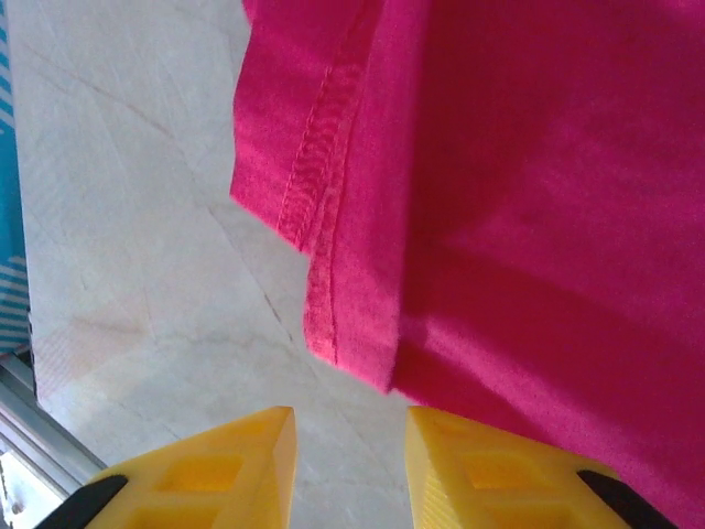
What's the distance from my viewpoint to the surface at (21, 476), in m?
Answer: About 0.326 m.
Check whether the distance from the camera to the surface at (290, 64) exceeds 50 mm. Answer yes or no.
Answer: Yes.
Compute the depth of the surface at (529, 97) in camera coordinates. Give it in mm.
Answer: About 80 mm.
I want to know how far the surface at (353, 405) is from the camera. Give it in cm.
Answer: About 13.6 cm.
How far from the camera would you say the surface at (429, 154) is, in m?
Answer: About 0.091 m.
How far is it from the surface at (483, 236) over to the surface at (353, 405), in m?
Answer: About 0.071 m.
